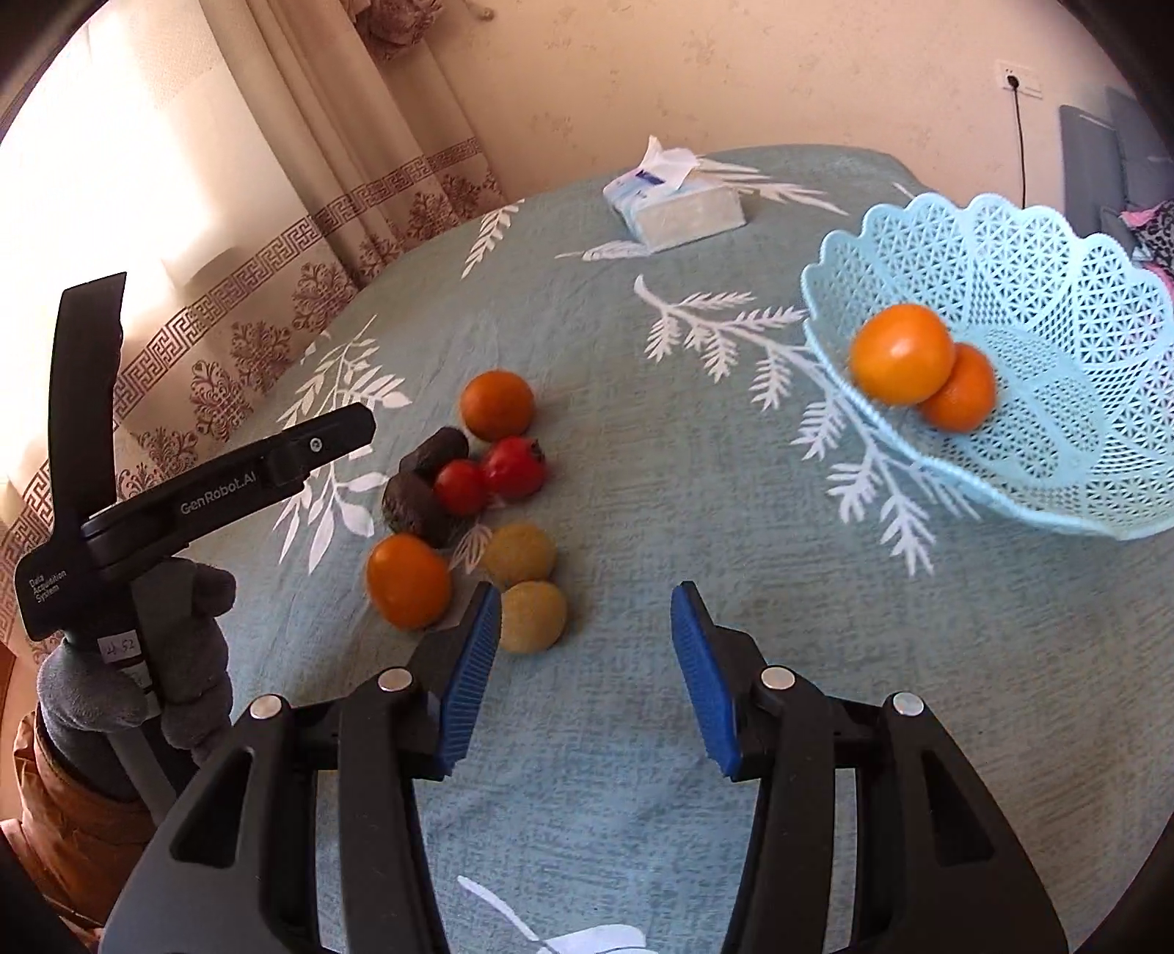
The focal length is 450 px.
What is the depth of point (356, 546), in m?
0.235
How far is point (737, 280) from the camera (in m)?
0.266
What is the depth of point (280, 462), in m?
0.113
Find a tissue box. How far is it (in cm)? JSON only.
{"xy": [703, 207], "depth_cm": 30.4}
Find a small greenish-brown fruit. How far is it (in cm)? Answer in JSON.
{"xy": [536, 604], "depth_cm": 15.0}
